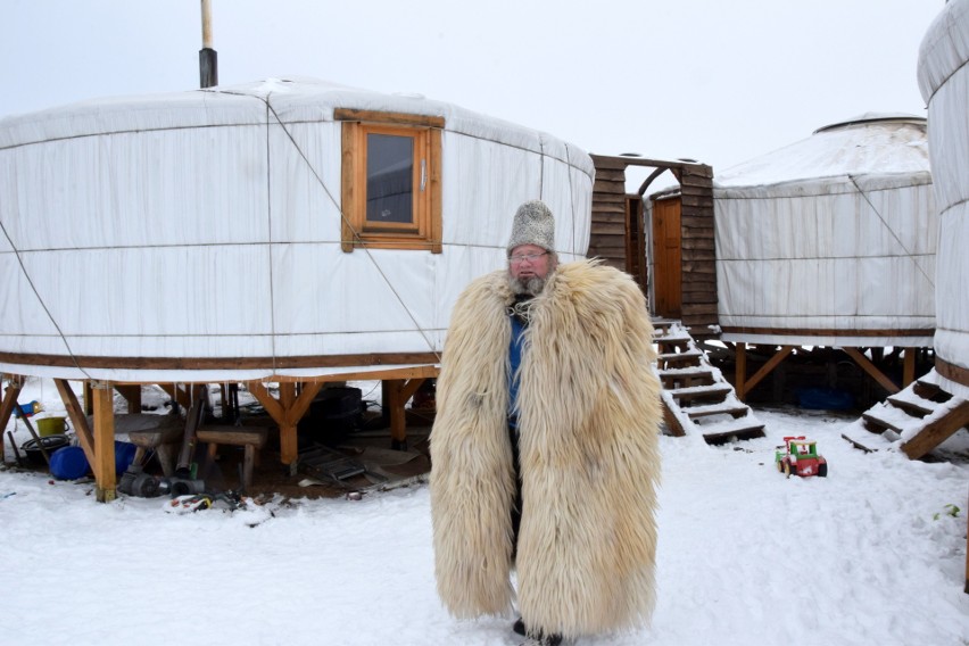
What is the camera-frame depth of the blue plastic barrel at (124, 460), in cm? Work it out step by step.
Opposite edges: (119, 440), (120, 475)
True size across the line of sight ≈ 32.6 cm
Size in the image = √((120 − 119)² + (475 − 440)²) = 35 px
Focal length ≈ 640 px
Distance from the camera = focal length × true size ÷ size in the image = 640 × 32.6 ÷ 35 = 596.1 cm
